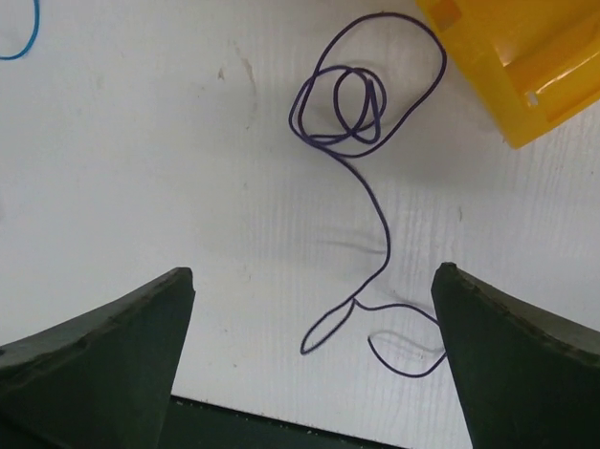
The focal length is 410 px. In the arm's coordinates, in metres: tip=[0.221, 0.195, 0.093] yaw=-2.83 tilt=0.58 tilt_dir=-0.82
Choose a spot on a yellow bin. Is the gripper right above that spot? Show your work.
Yellow bin: at (544, 50)
Where the gripper would land: (350, 201)
Error right in the image: about 0.080 m
Error up in the image: about 0.074 m
Image right, in the arm's axes = (cos(yaw), sin(yaw)) = (cos(-2.83), sin(-2.83)) = (-0.952, -0.307)
Image up, in the arm's axes = (-sin(yaw), cos(yaw)) = (0.307, -0.952)
Move = error right * image right + error up * image up = 0.080 * (-0.952, -0.307) + 0.074 * (0.307, -0.952) = (-0.053, -0.095) m
New position = tip + move = (0.221, 0.195) + (-0.053, -0.095) = (0.168, 0.100) m
Length of the move = sqrt((-0.053)^2 + (-0.095)^2) = 0.109 m
Lined up (within 0.02 m)? 0.109 >= 0.02, so no
